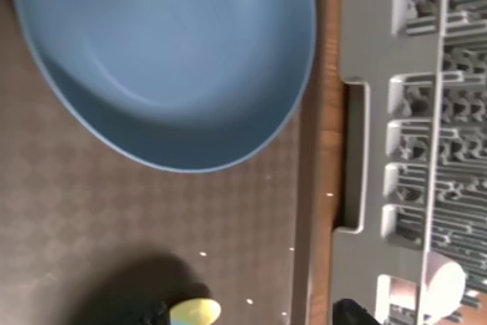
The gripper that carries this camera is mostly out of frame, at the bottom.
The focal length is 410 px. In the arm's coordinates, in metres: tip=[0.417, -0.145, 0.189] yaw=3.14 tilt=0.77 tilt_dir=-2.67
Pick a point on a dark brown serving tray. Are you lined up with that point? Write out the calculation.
Dark brown serving tray: at (76, 228)
Going straight down, the gripper lands at: (34, 199)
Offset right in the picture ≈ 0.023 m
Offset up in the picture ≈ -0.021 m
Picture right, in the arm's axes = (cos(yaw), sin(yaw)) = (cos(3.14), sin(3.14)) = (-1.000, 0.002)
Picture up, in the arm's axes = (-sin(yaw), cos(yaw)) = (-0.002, -1.000)
Move = offset right · picture right + offset up · picture up = 0.023 · (-1.000, 0.002) + (-0.021) · (-0.002, -1.000) = (-0.023, 0.021) m
Target = tip + move = (0.417, -0.145) + (-0.023, 0.021) = (0.394, -0.124) m
Length of the move = √((-0.023)² + 0.021²) = 0.031 m
Lined up (within 0.02 m)? 0.031 ≥ 0.02, so no
